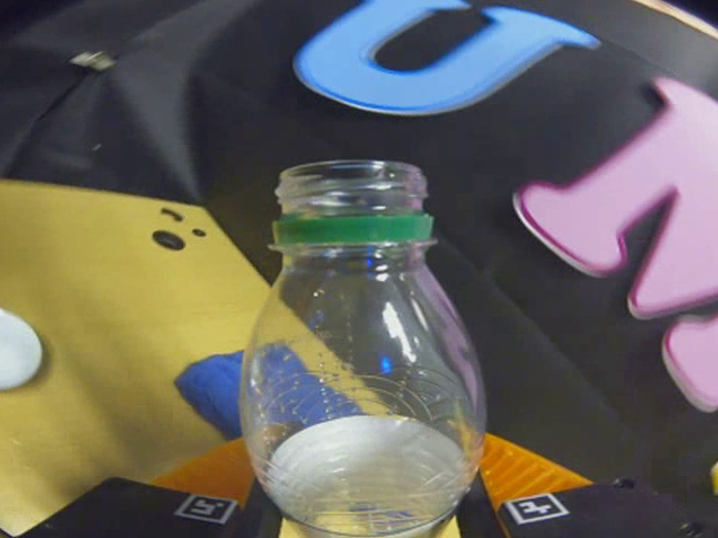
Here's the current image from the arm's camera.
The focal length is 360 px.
Operator: How much distance separates the camera from point (x=376, y=459)?
A. 4.0 inches
B. 2.8 inches
Robot: B. 2.8 inches
Operator: How much distance separates the camera from point (x=619, y=186)?
A. 11.2 inches
B. 7.1 inches
Robot: A. 11.2 inches
Operator: How much distance separates the camera from point (x=657, y=353)?
A. 5.5 inches
B. 46.4 inches
C. 11.2 inches
D. 22.8 inches
Robot: C. 11.2 inches
